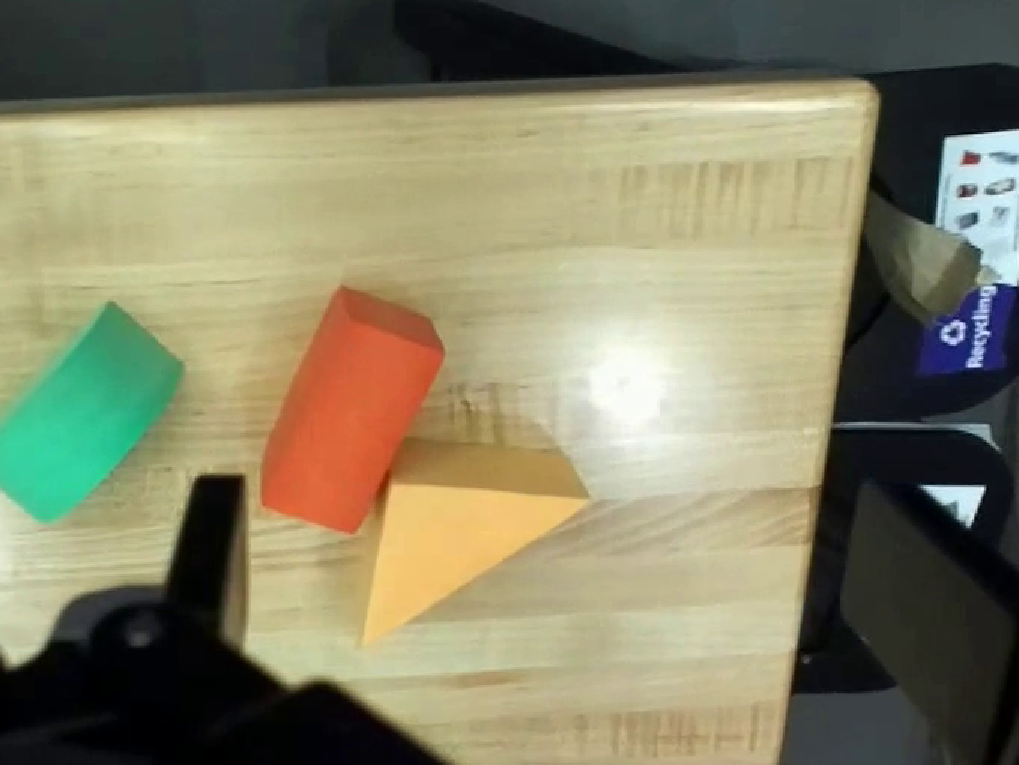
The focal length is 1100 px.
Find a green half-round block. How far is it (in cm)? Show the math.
Pixel: (80, 411)
Edges: (3, 493), (157, 339)
Span in pixels = √((157 − 3)² + (493 − 339)²) = 218 px
True span ≈ 7.5 cm
Distance = focal length × true span ÷ span in pixels = 1100 × 7.5 ÷ 218 = 37.8 cm
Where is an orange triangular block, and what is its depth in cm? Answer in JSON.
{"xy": [451, 540], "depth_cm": 39.1}
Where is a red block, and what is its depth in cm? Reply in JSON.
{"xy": [355, 415], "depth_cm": 36.5}
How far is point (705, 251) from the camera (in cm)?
39.6
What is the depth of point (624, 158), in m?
0.382
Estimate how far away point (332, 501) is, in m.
0.379
